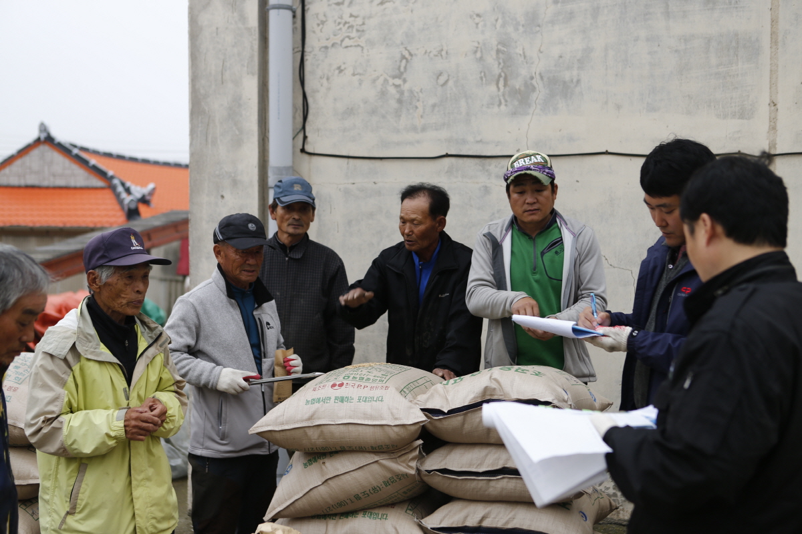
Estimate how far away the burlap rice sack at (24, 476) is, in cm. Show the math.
Edge pixels: (21, 446), (28, 499)
Physical size ≈ 25.6 cm
Size in pixels = sqrt((28 - 21)^2 + (499 - 446)^2) = 53 px
Focal length ≈ 660 px
Distance = focal length * physical size / size in pixels = 660 * 25.6 / 53 = 318.8 cm
